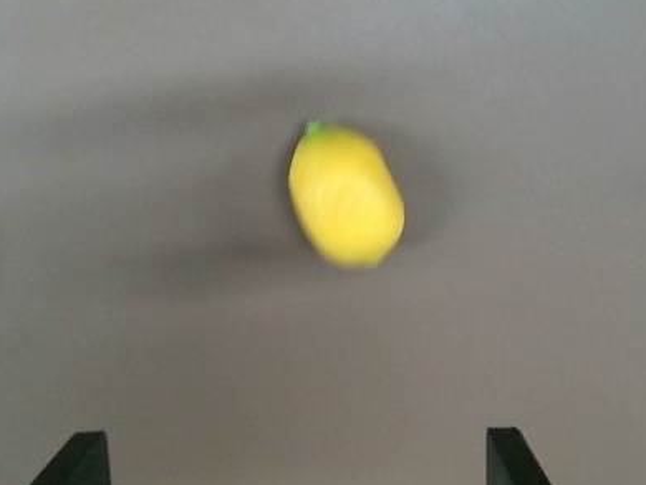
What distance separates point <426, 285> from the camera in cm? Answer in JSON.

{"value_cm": 43}

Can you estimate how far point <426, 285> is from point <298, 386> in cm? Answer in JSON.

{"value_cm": 12}

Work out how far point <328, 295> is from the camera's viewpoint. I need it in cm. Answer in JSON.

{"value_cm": 44}

